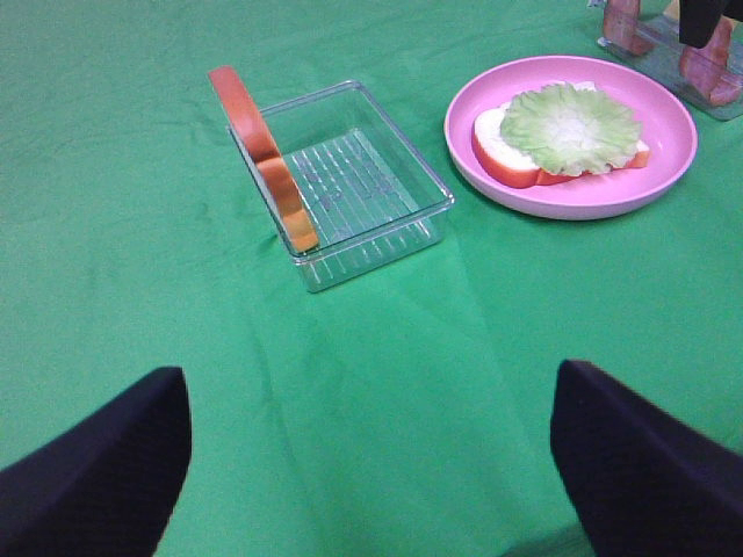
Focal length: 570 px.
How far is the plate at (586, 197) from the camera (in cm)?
46.8
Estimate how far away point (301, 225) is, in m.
0.450
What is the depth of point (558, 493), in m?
0.337
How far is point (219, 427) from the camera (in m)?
0.381
